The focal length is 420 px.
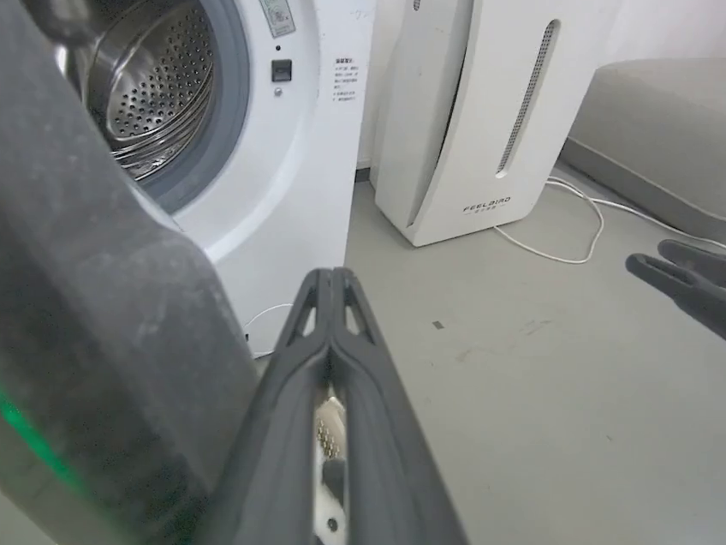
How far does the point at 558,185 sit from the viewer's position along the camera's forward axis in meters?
1.33

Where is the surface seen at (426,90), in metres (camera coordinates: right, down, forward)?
(0.130, -0.377, 0.857)

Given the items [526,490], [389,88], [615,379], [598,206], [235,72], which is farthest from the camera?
[598,206]

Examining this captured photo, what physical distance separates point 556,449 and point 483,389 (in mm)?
141

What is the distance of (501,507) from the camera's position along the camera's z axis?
60.4 centimetres

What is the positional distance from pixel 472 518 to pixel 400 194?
0.68 m

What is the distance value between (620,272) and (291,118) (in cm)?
93.5

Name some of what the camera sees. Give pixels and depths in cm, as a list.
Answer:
- grey cushion [720, 129]: 102.0 cm

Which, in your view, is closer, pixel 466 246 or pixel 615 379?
pixel 615 379

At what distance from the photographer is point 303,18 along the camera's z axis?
0.39 metres

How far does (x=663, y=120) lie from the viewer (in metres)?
1.12

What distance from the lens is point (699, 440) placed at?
729mm

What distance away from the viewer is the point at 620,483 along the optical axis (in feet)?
2.15

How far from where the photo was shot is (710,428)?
747 millimetres

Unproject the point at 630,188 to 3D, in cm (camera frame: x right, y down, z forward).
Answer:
(78.7, -25.0, 125.1)

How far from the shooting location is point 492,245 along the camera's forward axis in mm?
1073

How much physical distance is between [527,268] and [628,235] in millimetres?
383

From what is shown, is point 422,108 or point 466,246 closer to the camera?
point 422,108
